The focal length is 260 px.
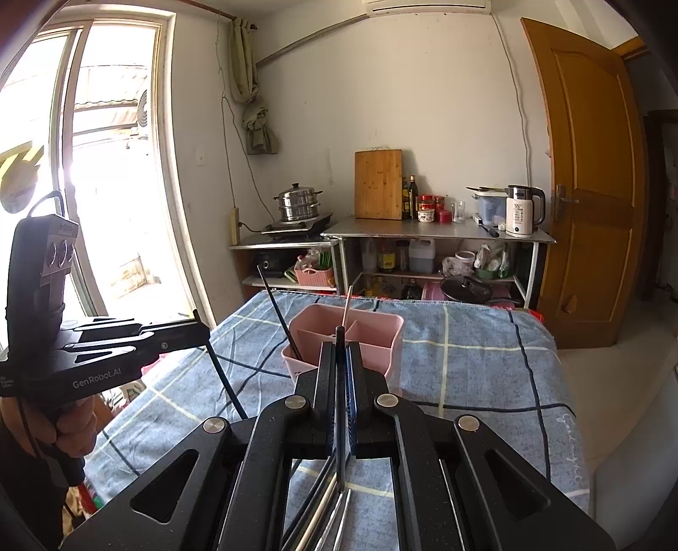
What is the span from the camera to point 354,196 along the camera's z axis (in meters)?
1.65

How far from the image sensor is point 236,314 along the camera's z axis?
0.68 m

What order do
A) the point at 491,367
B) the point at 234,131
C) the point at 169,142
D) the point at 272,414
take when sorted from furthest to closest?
the point at 234,131
the point at 169,142
the point at 491,367
the point at 272,414

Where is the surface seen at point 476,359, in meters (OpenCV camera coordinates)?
(0.252, 0.135, 0.411)

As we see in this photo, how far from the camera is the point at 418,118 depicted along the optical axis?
51.12 inches

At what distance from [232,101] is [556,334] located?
2547 millimetres

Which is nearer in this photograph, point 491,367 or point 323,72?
point 491,367

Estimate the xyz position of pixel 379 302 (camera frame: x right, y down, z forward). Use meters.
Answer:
(0.105, 0.044, 0.649)

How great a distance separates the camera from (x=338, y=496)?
232 mm

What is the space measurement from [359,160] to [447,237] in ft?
2.57

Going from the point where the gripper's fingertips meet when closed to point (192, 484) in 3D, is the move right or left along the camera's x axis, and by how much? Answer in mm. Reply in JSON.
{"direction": "left", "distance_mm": 36}

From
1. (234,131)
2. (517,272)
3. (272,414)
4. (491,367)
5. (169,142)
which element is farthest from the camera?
(234,131)

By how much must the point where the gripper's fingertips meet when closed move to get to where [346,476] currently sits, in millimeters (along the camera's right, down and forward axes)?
(10, 199, 128)

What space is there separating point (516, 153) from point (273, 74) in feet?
5.72

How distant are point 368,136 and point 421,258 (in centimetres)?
84.0

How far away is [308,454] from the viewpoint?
66mm

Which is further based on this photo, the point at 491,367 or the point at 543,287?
the point at 543,287

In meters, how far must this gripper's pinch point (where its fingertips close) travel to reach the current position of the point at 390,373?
0.19

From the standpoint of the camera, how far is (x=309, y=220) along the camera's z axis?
1445mm

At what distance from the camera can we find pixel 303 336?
0.36m

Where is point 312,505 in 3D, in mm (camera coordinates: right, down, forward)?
(-29, 256, 221)

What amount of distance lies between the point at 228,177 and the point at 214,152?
0.20m

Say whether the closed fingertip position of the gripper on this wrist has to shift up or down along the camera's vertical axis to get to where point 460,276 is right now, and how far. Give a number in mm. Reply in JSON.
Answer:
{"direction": "up", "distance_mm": 80}

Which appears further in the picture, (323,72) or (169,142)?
(323,72)

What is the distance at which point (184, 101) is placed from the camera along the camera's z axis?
1019 mm

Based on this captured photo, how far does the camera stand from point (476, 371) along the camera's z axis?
0.38m

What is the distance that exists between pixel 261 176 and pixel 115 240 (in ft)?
8.19
